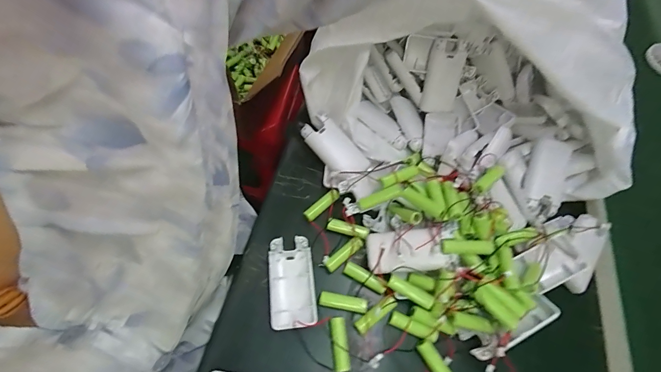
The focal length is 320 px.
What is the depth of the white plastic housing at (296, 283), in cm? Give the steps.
Edge pixels: (280, 237), (286, 330)
Actual size ≈ 10.2 cm
Size in pixels = sqrt((286 - 280)^2 + (330 - 237)^2) = 93 px
Distance from the camera = focal length * actual size / size in pixels = 320 * 10.2 / 93 = 35.1 cm
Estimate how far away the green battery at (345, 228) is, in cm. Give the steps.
Edge pixels: (327, 223), (368, 234)
Actual size ≈ 5.1 cm
Size in pixels = sqrt((368 - 327)^2 + (234 - 223)^2) = 42 px
Distance from the camera = focal length * actual size / size in pixels = 320 * 5.1 / 42 = 38.9 cm
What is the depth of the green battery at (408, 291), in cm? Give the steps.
Edge pixels: (388, 279), (433, 304)
Actual size ≈ 5.4 cm
Size in pixels = sqrt((433 - 388)^2 + (304 - 279)^2) = 51 px
Distance from the camera = focal length * actual size / size in pixels = 320 * 5.4 / 51 = 33.9 cm
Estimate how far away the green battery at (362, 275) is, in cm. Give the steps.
Edge pixels: (344, 265), (386, 290)
Actual size ≈ 5.4 cm
Size in pixels = sqrt((386 - 344)^2 + (290 - 265)^2) = 49 px
Distance from the camera = focal length * actual size / size in pixels = 320 * 5.4 / 49 = 35.3 cm
